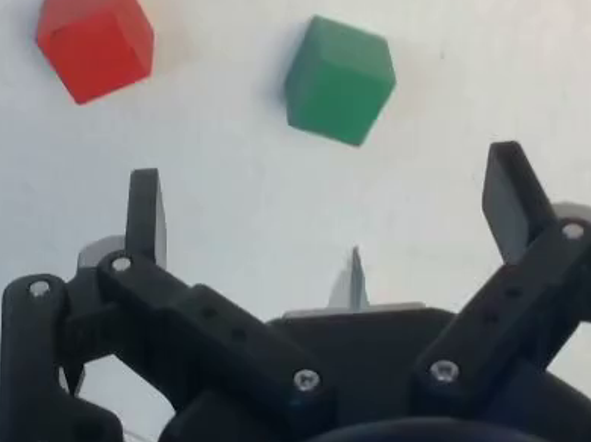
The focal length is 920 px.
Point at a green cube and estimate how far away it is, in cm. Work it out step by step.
Location: (340, 80)
Edge pixels: (322, 133), (358, 30)
Apparent span = sqrt((358 - 322)**2 + (133 - 30)**2) = 109 px
True span ~ 6.6 cm
Distance = focal length * true span / apparent span = 920 * 6.6 / 109 = 55.7 cm
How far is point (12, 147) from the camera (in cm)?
63.8
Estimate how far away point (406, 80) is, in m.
0.594
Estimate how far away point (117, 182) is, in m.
0.659
